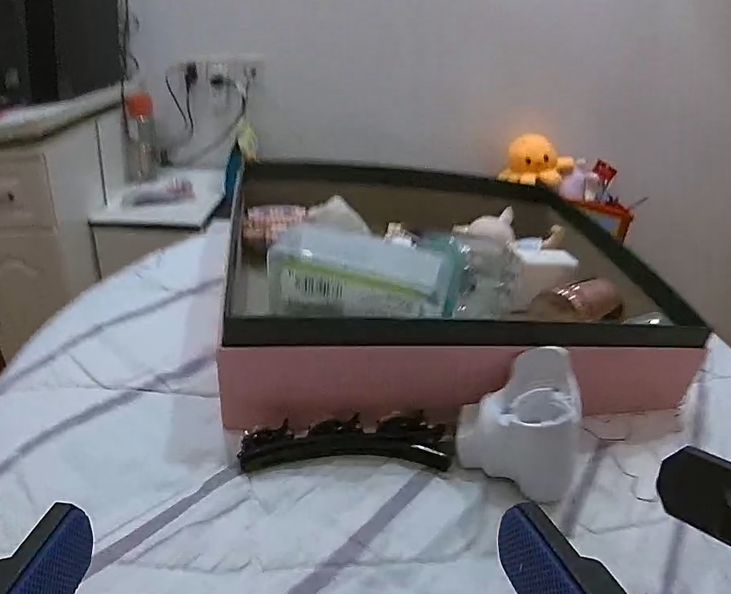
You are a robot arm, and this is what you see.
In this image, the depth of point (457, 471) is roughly 211 mm.
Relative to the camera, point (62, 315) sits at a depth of 270 mm.
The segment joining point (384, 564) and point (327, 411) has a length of 75 mm.
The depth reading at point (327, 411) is 217 mm.
